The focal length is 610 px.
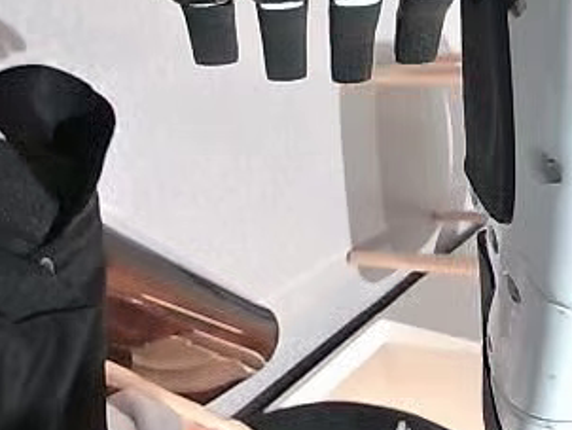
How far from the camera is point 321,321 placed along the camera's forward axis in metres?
1.040

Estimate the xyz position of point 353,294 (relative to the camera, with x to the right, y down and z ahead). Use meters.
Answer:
(0.119, 0.136, 1.109)

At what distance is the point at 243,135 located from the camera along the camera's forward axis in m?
0.851

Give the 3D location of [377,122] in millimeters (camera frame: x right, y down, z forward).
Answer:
(172, -175, 1131)

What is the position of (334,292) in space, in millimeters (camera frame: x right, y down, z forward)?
(82, 127, 1062)

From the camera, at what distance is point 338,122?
1031 mm

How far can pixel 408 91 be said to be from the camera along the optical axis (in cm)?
120.7

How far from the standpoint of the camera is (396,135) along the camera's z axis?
1184mm

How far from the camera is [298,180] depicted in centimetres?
96.0

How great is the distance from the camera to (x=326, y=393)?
3.147 feet

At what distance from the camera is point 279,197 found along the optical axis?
931 mm

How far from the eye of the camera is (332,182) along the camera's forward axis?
1.030 m

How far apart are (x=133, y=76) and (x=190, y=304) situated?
0.386 metres
